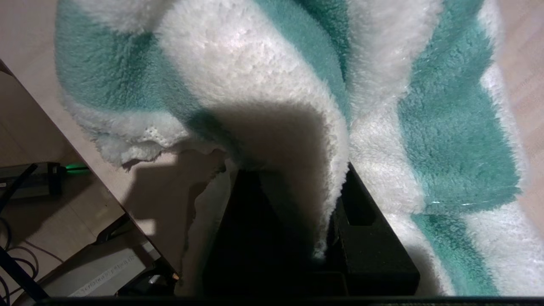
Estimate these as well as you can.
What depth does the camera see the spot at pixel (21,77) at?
12.9 centimetres
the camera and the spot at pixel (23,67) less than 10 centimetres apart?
no
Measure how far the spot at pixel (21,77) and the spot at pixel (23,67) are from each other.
0.5 centimetres
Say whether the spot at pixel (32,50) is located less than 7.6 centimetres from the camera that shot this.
no
